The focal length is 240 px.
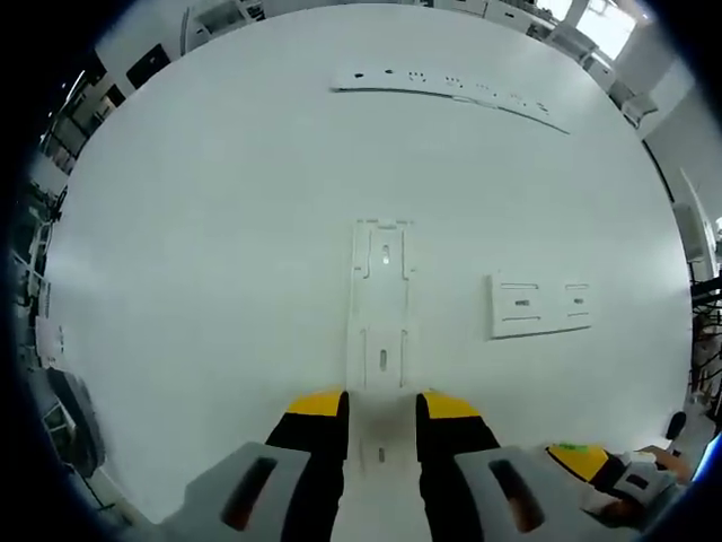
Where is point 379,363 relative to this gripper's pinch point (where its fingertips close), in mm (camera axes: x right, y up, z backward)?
(4, 3, -7)

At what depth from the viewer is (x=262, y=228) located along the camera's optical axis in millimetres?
149

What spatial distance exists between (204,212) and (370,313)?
0.157 metres

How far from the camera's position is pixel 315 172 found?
0.159 metres

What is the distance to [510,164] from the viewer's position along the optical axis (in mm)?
165

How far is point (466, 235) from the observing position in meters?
0.149

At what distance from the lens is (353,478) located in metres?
0.112

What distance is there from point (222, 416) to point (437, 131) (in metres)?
0.276

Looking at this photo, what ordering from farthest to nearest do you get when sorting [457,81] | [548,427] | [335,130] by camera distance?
[457,81]
[335,130]
[548,427]

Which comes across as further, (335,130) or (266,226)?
(335,130)

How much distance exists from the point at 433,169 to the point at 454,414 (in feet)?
0.517

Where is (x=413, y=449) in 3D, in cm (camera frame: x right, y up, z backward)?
(2.2, -10.3, -11.7)

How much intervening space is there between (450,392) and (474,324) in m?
0.044

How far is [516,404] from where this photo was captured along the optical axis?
12.4 cm

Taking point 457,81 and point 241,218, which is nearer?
point 241,218

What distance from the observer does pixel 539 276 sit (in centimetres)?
14.3

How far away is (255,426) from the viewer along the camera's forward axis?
0.119 meters

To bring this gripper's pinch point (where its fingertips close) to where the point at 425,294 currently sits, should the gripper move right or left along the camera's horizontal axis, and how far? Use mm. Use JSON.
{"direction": "right", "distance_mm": 32}

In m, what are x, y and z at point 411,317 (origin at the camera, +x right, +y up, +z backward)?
(0.020, -0.022, -0.137)

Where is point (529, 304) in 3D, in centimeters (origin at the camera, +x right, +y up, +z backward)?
(10.4, -1.7, -13.9)

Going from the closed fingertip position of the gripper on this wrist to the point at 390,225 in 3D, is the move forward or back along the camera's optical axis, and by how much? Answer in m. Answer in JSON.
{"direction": "forward", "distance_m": 0.025}

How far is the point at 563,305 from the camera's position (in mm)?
138

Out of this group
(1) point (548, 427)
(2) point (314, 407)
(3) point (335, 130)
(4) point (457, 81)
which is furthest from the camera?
(4) point (457, 81)

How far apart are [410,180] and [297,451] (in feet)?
0.550

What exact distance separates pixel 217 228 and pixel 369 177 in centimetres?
12.1

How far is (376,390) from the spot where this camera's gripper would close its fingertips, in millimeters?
13

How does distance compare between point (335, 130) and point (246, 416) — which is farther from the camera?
point (335, 130)
